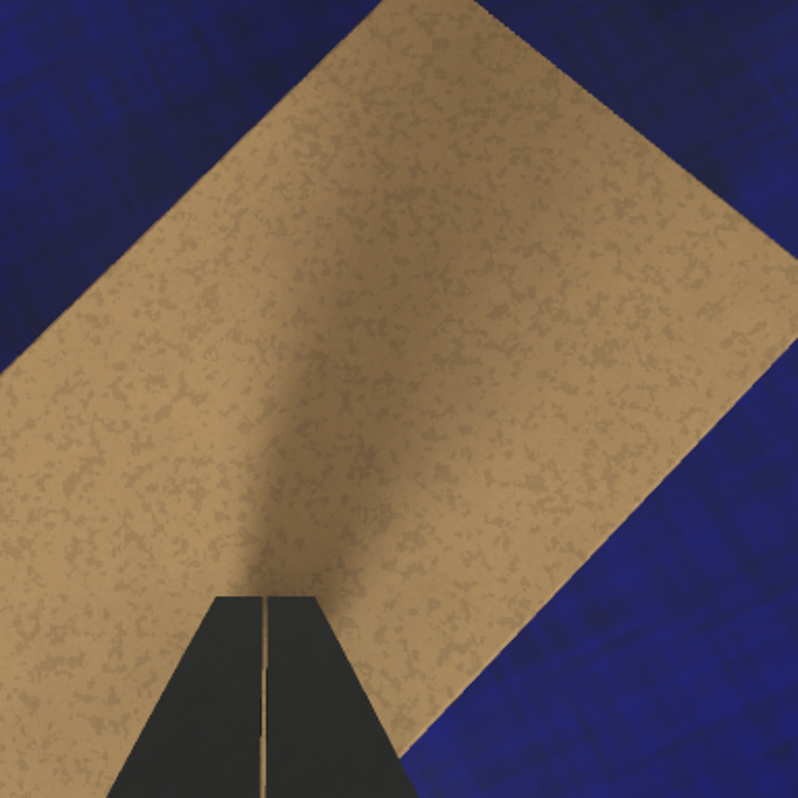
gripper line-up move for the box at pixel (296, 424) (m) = right 0.005 and up 0.027
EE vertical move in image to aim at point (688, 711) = down
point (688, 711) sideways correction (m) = right 0.090
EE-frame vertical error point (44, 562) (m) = up 0.006
